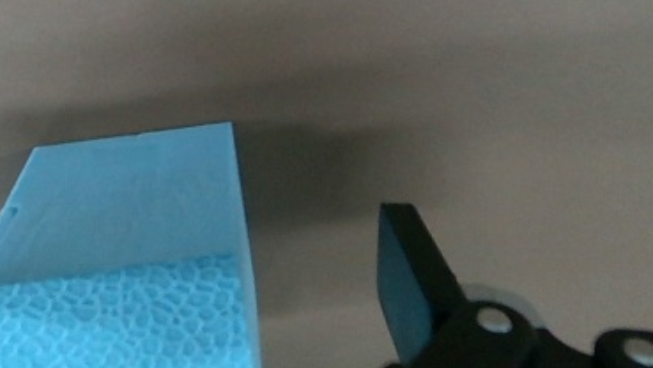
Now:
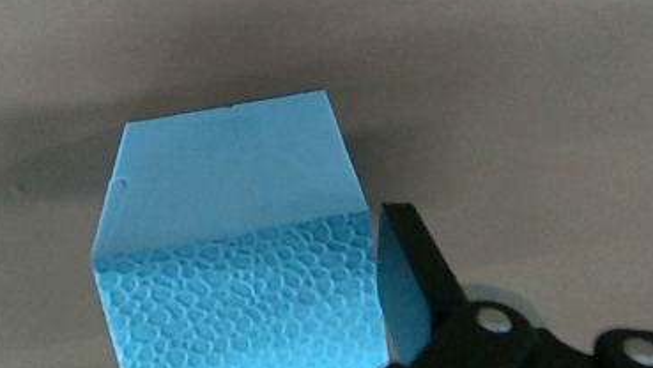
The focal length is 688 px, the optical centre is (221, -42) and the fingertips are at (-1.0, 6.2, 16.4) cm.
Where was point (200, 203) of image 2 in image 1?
[81, 233]
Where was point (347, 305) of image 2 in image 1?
[215, 344]
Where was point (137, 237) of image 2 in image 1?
[12, 269]
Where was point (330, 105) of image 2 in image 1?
[233, 138]
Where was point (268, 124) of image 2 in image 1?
[166, 156]
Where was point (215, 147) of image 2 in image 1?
[112, 175]
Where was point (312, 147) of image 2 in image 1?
[201, 184]
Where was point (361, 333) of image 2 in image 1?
out of view
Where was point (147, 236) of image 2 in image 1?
[22, 268]
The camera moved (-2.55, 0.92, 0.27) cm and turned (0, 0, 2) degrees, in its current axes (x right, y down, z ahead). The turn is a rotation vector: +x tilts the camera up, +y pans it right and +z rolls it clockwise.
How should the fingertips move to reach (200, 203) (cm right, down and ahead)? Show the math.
Match in image 1: (81, 233)
Lens distortion: small
Without the rotation = (81, 233) rotated by (0, 0, -2) degrees = (91, 238)
Disparity in x = 91 - 200 = -109 px
Pixels from centre = 91 - 221 = -130 px
Depth = (focal length * move right - pixels from centre * move ahead) / disparity = (688 * (-2.55) - (-130) * 0.27) / (-109) = (-1754.4 - (-35.1)) / (-109) = -1719.3 / (-109) = 15.8 cm
Right of the camera = (x - centre x) * depth / focal length = (200 - 221) * 15.8 / 688 = -0.5 cm
Down from the camera = (y - centre y) * depth / focal length = (203 - (-42)) * 15.8 / 688 = 5.6 cm
From the fingertips = (right, down, depth) - fingertips = (-0.5, 5.6, 15.8) - (-1.0, 6.2, 16.4) = (0.5, -0.6, -0.6) cm
Between the fingers? yes
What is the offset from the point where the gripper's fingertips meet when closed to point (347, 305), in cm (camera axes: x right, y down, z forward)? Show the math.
Match in image 1: (215, 344)
Lens distortion: small
Without the rotation = (215, 344) rotated by (0, 0, -2) degrees = (228, 344)
Disparity in x = 228 - 347 = -119 px
Pixels from centre = 228 - 221 = 7 px
Depth = (focal length * move right - pixels from centre * move ahead) / disparity = (688 * (-2.55) - 7 * 0.27) / (-119) = (-1754.4 - 1.89) / (-119) = -1756.29 / (-119) = 14.8 cm
Right of the camera = (x - centre x) * depth / focal length = (347 - 221) * 14.8 / 688 = 2.7 cm
Down from the camera = (y - centre y) * depth / focal length = (305 - (-42)) * 14.8 / 688 = 7.5 cm
From the fingertips = (right, down, depth) - fingertips = (2.7, 7.5, 14.8) - (-1.0, 6.2, 16.4) = (3.7, 1.3, -1.6) cm
Between the fingers? maybe
